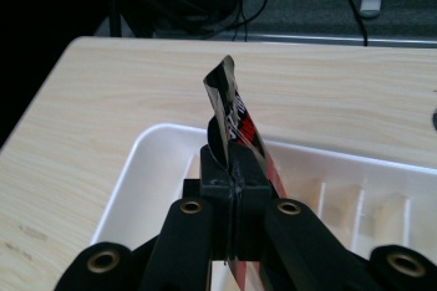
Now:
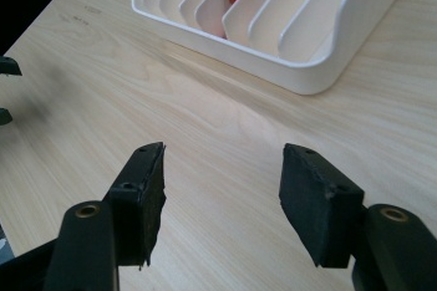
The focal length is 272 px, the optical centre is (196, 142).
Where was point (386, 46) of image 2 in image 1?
out of view
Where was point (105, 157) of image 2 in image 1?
out of view
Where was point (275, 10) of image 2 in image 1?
out of view
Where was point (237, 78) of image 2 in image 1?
out of view
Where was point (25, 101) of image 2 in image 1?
out of view
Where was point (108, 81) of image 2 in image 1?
out of view
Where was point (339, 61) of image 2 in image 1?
out of view
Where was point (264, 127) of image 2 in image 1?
out of view
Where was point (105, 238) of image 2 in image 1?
on the gripper
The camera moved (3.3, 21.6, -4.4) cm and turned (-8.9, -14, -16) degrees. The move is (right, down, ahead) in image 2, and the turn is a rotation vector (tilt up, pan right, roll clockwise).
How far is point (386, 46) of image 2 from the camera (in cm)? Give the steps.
Same point in image 1: out of view, so can't triangulate
Depth ≈ 21.0 cm
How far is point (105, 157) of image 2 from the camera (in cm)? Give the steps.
Same point in image 1: out of view, so can't triangulate
Depth ≈ 28.6 cm
